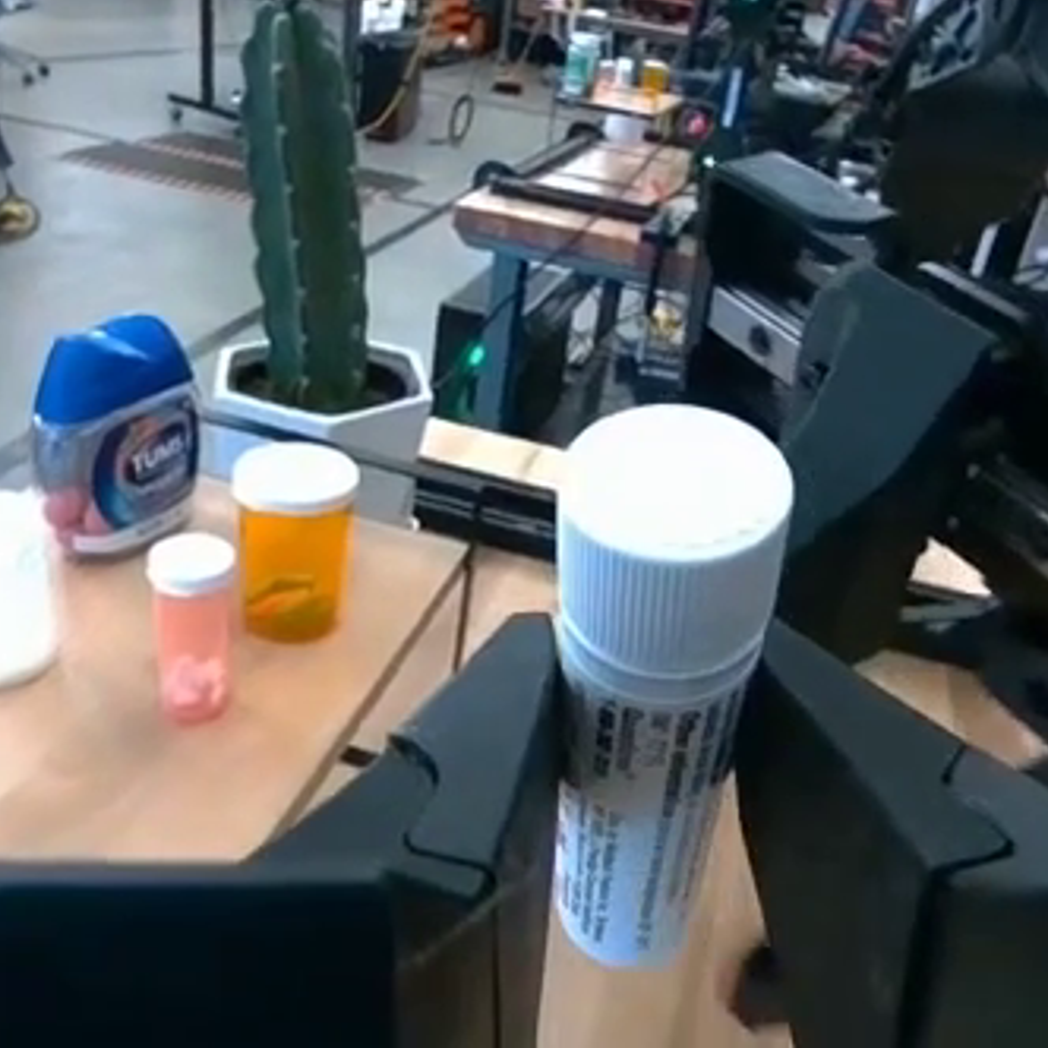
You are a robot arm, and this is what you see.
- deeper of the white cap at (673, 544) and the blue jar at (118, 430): the blue jar
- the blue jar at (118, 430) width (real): 2.6 inches
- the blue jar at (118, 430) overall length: 3.8 inches
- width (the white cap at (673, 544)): 0.7 inches
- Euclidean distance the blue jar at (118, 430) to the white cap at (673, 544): 14.5 inches
